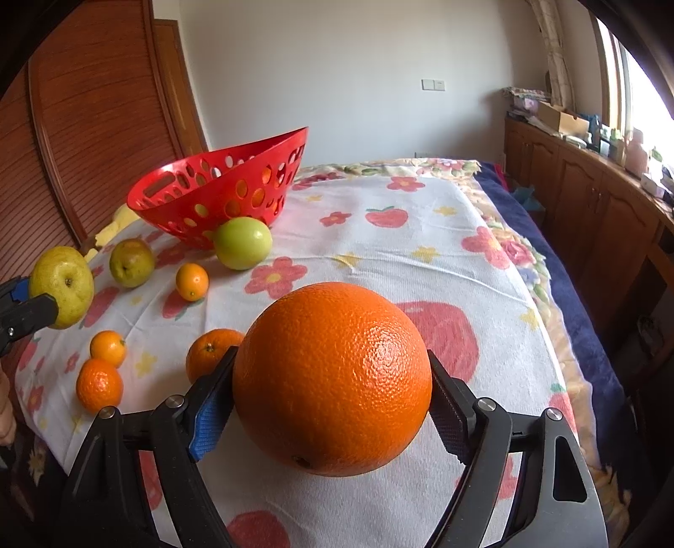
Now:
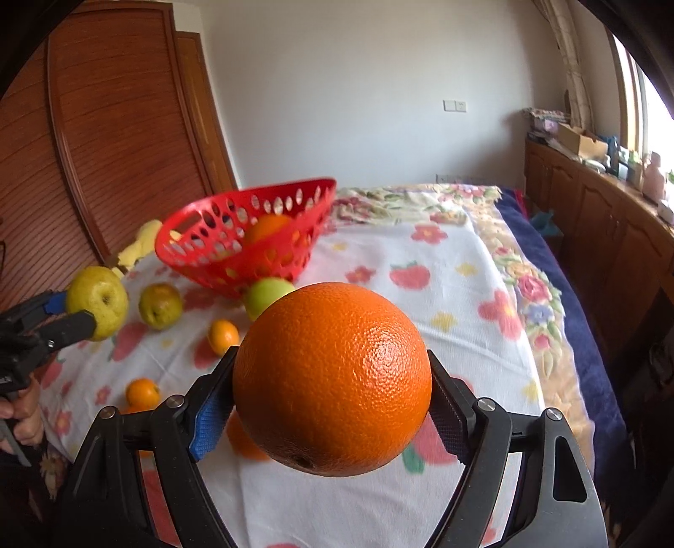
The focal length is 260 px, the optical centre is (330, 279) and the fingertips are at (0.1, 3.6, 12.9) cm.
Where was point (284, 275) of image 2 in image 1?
[256, 217]
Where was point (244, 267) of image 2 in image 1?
[214, 205]
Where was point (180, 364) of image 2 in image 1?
[149, 317]
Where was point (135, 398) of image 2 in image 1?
[97, 351]
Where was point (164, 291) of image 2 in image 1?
[134, 245]
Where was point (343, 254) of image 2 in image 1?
[318, 203]
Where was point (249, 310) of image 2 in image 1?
[220, 254]
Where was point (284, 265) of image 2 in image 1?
[255, 206]
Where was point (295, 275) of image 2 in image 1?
[268, 220]
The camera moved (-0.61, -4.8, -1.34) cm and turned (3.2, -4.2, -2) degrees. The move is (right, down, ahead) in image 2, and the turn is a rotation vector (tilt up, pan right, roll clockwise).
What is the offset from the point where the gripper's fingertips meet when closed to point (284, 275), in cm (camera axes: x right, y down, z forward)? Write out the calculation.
Same point in image 1: (256, 217)
Lens distortion: too large to triangulate
Depth by eye ≈ 28.1 cm
Right of the camera = (x - centre x) * depth / focal length = (284 - 330) * 28.1 / 260 = -5.0 cm
Down from the camera = (y - centre y) * depth / focal length = (275 - 279) * 28.1 / 260 = -0.4 cm
Offset = (right, down, depth) - fingertips = (-5.0, -0.4, 28.1) - (0.1, 3.6, 12.9) = (-5.1, -4.0, 15.2) cm
If I closed now, would that point be between the fingertips? no
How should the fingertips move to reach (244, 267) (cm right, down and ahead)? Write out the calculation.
Same point in image 1: (214, 205)
Lens distortion: too large to triangulate
Depth by eye ≈ 23.3 cm
Right of the camera ≈ -8.0 cm
Down from the camera ≈ -1.1 cm
Offset = (right, down, depth) - fingertips = (-8.0, -1.1, 23.3) - (0.1, 3.6, 12.9) = (-8.1, -4.7, 10.4) cm
If I closed now, would that point be between the fingertips? no
